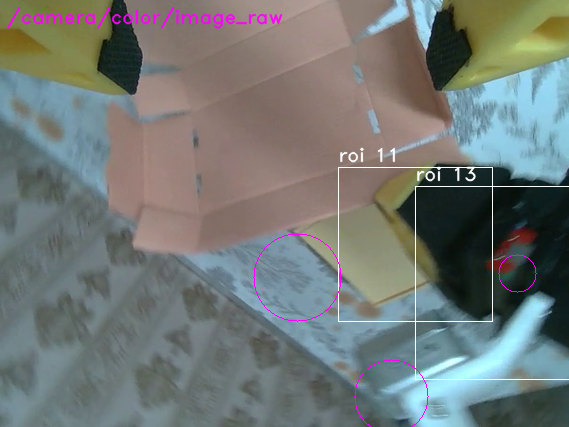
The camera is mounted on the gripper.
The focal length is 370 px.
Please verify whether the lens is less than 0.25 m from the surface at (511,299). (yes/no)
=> Yes
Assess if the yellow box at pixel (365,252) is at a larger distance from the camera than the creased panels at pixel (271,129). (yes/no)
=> Yes
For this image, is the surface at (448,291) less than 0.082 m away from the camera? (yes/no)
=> No
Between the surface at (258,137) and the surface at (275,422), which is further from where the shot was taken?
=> surface at (275,422)
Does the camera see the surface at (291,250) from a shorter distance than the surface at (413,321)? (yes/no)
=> No
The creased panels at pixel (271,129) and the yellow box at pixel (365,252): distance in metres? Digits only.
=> 0.206
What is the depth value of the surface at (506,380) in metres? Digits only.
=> 0.561
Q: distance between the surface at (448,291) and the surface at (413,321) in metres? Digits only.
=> 0.043
